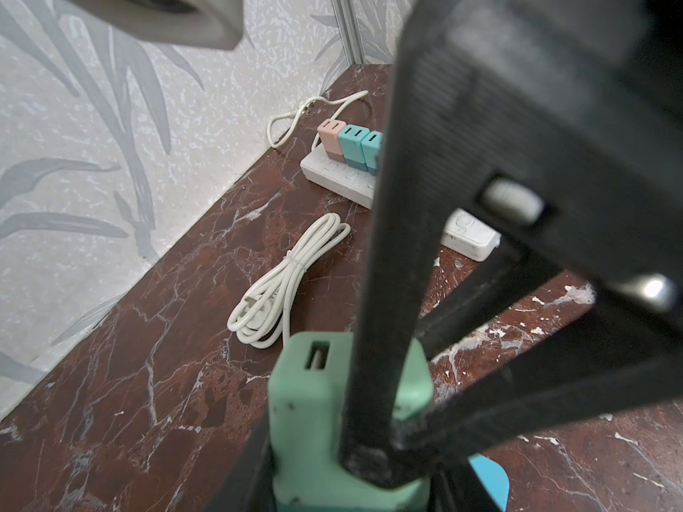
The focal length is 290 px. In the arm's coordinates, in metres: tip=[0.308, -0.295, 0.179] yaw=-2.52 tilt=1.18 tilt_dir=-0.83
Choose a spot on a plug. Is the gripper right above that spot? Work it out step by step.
Plug: at (305, 421)
Going straight down, the gripper lands at: (356, 420)
Offset right in the image: about -0.003 m
Offset up in the image: about -0.005 m
Image right, in the arm's axes = (cos(yaw), sin(yaw)) = (cos(-2.52), sin(-2.52)) = (-0.813, -0.582)
Image up, in the arm's axes = (-sin(yaw), cos(yaw)) = (0.582, -0.813)
Move = offset right * image right + offset up * image up = -0.003 * (-0.813, -0.582) + (-0.005) * (0.582, -0.813) = (0.000, 0.006) m
New position = tip + move = (0.308, -0.295) + (0.000, 0.006) = (0.308, -0.289) m
Length of the move = sqrt(0.000^2 + 0.006^2) = 0.006 m
Lined up (within 0.02 m)? 0.006 < 0.02, so yes
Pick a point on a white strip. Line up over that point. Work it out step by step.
White strip: at (335, 181)
Going straight down, the gripper lands at: (356, 420)
Offset right in the image: about -0.066 m
Offset up in the image: about 0.308 m
Image right, in the arm's axes = (cos(yaw), sin(yaw)) = (cos(-2.52), sin(-2.52)) = (-0.813, -0.582)
Image up, in the arm's axes = (-sin(yaw), cos(yaw)) = (0.582, -0.813)
Move = offset right * image right + offset up * image up = -0.066 * (-0.813, -0.582) + 0.308 * (0.582, -0.813) = (0.233, -0.212) m
New position = tip + move = (0.308, -0.295) + (0.233, -0.212) = (0.541, -0.507) m
Length of the move = sqrt(0.233^2 + (-0.212)^2) = 0.315 m
Lined up before the move (within 0.02 m)? 0.315 >= 0.02, so no
